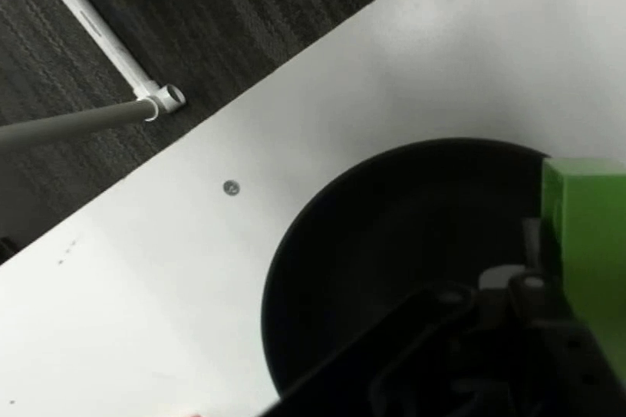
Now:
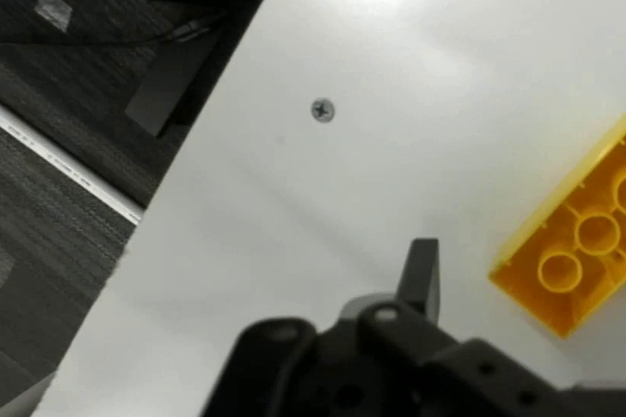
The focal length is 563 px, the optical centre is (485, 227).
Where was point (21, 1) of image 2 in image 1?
out of view
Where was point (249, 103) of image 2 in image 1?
out of view
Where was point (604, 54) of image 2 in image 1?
out of view
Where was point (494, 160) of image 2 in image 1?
out of view
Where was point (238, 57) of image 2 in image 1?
out of view
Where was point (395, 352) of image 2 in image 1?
on the gripper
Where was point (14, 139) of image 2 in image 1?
out of view
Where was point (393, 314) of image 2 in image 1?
on the gripper
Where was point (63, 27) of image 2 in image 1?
out of view
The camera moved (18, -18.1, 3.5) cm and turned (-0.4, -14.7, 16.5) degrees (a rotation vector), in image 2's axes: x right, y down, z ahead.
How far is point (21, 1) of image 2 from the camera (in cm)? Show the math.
Match in image 1: out of view, so can't triangulate
Estimated depth ≈ 101.7 cm
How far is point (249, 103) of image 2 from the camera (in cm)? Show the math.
Match in image 1: out of view, so can't triangulate
Estimated depth ≈ 18.8 cm
